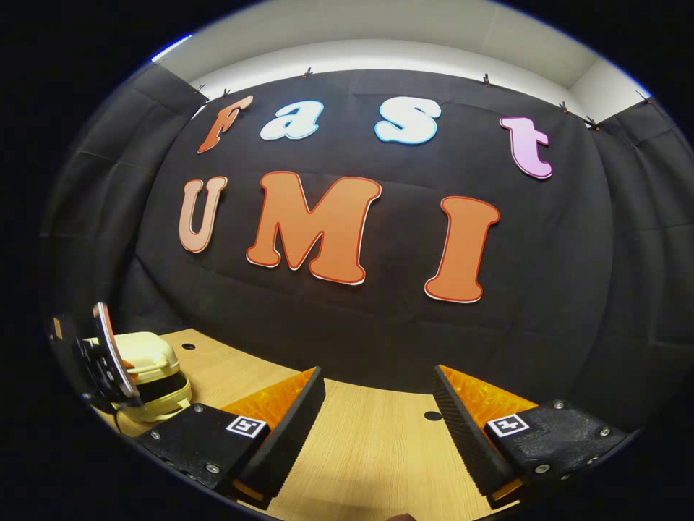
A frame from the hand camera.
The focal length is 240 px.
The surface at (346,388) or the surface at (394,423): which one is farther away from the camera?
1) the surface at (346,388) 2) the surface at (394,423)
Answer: 1)
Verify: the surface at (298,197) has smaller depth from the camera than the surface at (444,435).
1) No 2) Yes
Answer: 1)
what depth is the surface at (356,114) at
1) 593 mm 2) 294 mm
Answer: 1)
